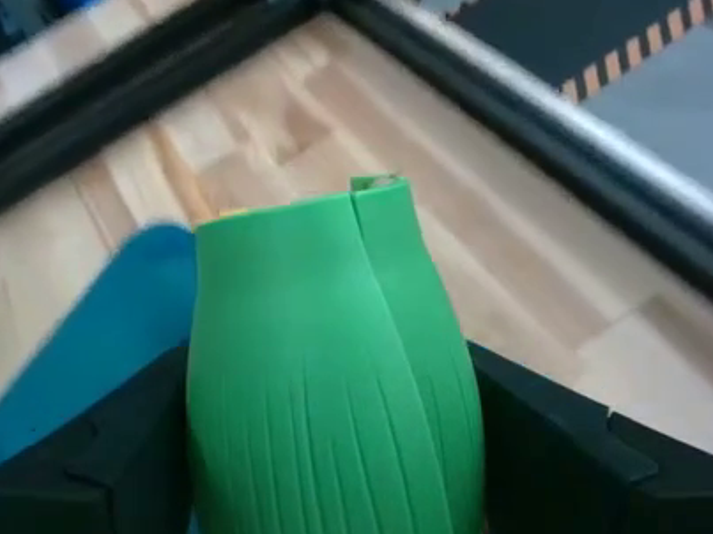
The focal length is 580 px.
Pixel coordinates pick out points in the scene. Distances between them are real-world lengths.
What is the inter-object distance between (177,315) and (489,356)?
20.2 centimetres

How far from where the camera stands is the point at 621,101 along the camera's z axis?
1.422 meters

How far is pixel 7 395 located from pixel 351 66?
0.270 metres

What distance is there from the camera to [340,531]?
0.075 meters

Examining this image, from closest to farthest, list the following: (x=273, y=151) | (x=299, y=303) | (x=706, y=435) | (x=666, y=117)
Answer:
(x=299, y=303)
(x=706, y=435)
(x=273, y=151)
(x=666, y=117)

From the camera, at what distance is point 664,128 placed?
135.7 cm

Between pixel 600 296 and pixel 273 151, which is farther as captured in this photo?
pixel 273 151

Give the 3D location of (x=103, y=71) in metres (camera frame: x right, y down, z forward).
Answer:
(-0.179, -0.139, 0.391)

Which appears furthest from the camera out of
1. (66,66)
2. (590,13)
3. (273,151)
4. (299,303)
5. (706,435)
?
(590,13)

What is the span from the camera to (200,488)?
0.268 ft

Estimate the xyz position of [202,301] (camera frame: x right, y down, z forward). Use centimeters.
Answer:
(-2.4, 0.5, 8.8)

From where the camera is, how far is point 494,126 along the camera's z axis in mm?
309

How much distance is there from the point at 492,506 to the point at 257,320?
0.152 ft

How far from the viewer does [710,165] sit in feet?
4.205

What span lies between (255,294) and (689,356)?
0.211 metres

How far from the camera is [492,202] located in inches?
11.45

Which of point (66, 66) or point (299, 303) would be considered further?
point (66, 66)

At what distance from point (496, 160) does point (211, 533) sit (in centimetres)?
25.8

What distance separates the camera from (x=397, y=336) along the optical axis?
8.1 centimetres

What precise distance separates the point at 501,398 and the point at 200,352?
0.045 meters

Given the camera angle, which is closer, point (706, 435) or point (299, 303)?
point (299, 303)

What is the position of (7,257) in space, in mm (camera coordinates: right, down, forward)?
(-217, -6, 337)

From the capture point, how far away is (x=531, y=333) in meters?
0.252
